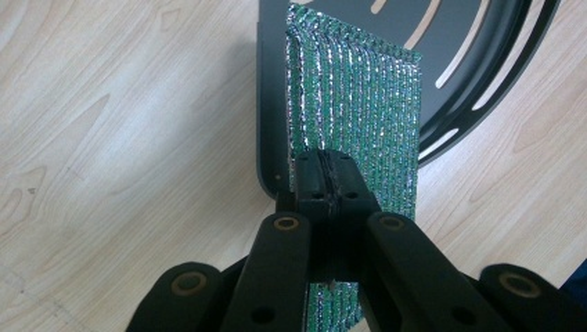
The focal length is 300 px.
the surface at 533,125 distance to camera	26 centimeters
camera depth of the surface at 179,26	23 centimeters
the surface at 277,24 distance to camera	23 centimeters
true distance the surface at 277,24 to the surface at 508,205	25 centimeters
